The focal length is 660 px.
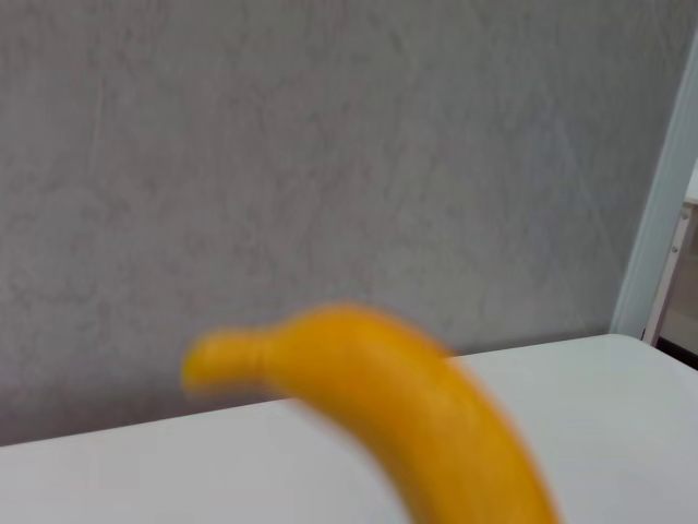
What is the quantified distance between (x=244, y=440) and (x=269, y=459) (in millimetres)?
29

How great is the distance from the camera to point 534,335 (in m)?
0.781

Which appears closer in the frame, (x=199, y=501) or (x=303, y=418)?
(x=199, y=501)

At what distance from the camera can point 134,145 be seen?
1.606 feet

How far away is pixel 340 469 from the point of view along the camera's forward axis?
51.2 centimetres

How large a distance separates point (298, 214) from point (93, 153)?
6.82 inches

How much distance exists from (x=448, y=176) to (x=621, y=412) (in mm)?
280

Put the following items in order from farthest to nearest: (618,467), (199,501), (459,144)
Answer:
(459,144) > (618,467) > (199,501)

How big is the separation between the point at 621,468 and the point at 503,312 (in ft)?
0.748

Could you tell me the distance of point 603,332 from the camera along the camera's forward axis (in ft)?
2.760

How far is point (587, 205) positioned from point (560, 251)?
0.058m

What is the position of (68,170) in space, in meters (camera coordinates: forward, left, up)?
(0.475, 0.194, 0.067)

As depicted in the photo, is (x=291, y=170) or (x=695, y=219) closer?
(x=291, y=170)

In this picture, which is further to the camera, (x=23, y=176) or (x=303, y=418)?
(x=303, y=418)

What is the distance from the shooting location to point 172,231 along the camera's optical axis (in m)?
0.526

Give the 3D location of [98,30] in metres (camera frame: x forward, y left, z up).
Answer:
(0.452, 0.164, 0.158)

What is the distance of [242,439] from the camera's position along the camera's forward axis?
53.3 cm

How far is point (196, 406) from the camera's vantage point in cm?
59.7

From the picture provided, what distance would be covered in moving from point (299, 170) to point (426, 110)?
0.132 meters

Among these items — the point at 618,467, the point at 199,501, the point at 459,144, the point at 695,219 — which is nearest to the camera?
the point at 199,501

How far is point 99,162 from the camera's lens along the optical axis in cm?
48.2

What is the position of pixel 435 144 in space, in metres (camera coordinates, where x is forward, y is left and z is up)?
(0.614, -0.087, 0.111)

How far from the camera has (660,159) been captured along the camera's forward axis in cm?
76.5
